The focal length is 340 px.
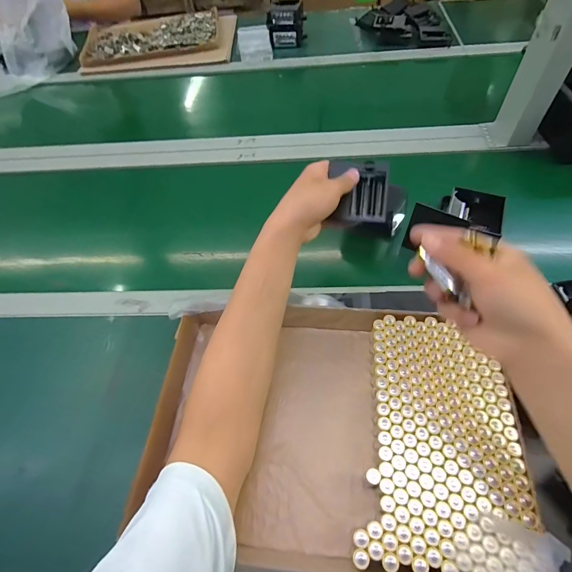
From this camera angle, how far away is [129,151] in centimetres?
81.0

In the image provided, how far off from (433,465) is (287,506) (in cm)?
15.6

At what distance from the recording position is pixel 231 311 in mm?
377

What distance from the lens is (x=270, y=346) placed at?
38.3cm

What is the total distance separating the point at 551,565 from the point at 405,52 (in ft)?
3.582

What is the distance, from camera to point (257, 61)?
3.039 ft

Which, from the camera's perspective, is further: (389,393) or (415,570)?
(389,393)

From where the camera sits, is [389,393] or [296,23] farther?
[296,23]

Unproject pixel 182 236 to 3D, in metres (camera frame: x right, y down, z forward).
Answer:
(-0.490, -0.234, 1.636)

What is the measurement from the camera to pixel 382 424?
13.99 inches

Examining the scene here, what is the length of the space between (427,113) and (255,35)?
1.819 feet

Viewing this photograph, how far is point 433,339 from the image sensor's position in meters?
0.398

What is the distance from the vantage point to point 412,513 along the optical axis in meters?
0.312

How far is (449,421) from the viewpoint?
35.0cm

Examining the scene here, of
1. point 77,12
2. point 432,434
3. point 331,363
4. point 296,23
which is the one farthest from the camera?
point 77,12

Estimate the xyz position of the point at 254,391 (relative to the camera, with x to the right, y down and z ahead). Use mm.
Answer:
(-33, 110, 362)

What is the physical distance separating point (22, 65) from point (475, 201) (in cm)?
126.1

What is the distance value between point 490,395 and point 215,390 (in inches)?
11.30

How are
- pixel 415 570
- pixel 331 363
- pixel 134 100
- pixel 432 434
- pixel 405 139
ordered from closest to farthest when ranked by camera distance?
pixel 415 570 < pixel 432 434 < pixel 331 363 < pixel 405 139 < pixel 134 100

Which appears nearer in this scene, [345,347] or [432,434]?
[432,434]

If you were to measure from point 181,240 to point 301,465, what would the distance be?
55.71 inches

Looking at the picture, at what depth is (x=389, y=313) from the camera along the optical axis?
0.422 metres

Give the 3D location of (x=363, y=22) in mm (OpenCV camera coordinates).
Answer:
(228, -771, 996)
